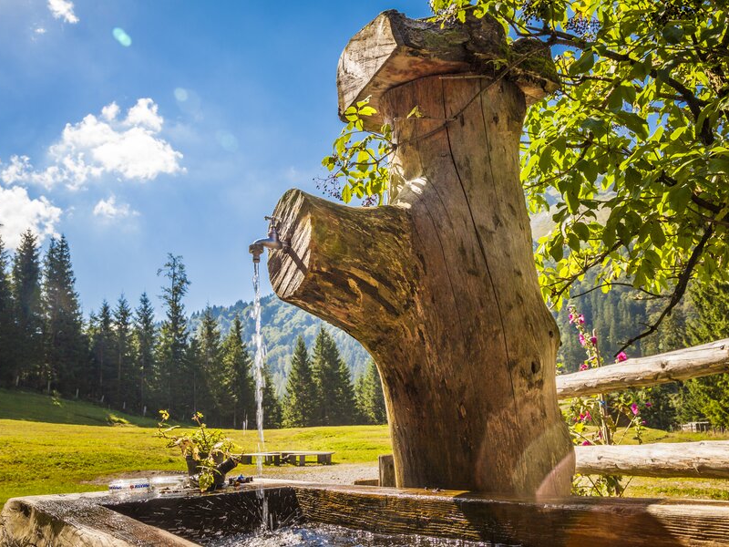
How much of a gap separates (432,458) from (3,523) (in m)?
2.07

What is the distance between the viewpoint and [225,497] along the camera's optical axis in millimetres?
2720

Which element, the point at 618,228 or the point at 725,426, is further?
the point at 725,426

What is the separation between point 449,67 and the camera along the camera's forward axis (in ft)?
8.65

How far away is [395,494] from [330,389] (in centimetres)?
5861

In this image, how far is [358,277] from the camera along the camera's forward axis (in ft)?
6.82

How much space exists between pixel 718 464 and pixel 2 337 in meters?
55.9

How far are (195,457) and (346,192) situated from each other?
2.01m

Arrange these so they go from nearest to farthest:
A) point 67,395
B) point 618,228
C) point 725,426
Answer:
point 618,228 → point 725,426 → point 67,395

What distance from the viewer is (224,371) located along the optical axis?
56116 mm

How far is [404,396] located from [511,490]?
2.01 ft

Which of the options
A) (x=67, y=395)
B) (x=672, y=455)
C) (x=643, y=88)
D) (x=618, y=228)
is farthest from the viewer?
(x=67, y=395)

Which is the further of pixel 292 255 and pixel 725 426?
pixel 725 426

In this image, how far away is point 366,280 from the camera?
2.09 metres

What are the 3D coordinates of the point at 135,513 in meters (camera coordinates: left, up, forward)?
(1.10, -1.16, 2.43)

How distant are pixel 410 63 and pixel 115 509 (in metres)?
2.63

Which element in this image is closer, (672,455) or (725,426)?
(672,455)

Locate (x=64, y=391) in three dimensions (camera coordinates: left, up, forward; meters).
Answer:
(30.27, -11.90, 50.89)

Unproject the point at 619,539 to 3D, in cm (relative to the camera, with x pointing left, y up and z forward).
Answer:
(-72, -76, 145)

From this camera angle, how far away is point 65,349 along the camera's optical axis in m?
51.5

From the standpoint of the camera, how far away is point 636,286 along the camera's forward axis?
2567 millimetres

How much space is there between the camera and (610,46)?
2.28 m

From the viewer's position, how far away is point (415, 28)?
2608 millimetres
